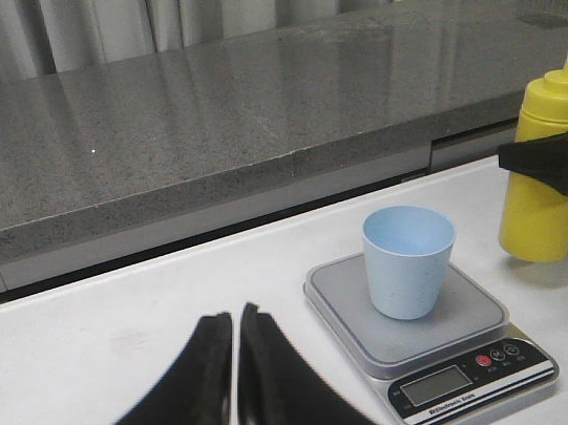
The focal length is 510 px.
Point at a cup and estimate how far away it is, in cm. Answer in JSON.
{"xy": [406, 259], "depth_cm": 41.1}
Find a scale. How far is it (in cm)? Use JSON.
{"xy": [451, 383], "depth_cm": 42.2}
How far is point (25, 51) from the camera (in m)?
1.06
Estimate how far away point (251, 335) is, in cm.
10.5
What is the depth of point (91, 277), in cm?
63.3
